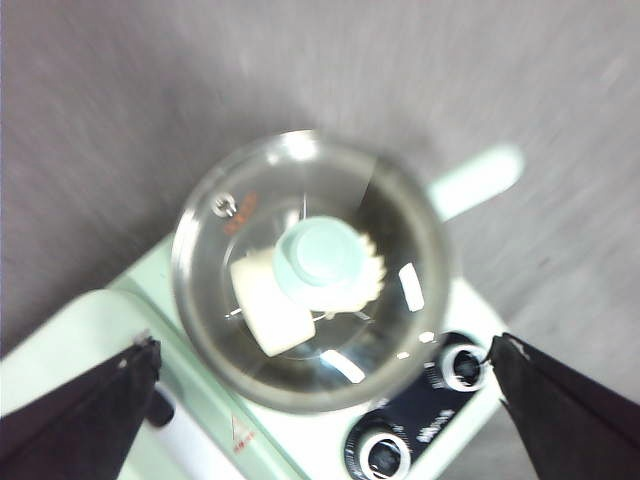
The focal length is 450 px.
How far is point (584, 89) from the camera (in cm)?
46.9
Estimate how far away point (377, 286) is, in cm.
28.3
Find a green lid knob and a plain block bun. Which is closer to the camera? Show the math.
Green lid knob: pixel (317, 256), depth ≈ 21.0 cm
Plain block bun: pixel (268, 305), depth ≈ 26.3 cm
Depths: 21.0 < 26.3
Closer: green lid knob
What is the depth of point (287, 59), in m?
0.433
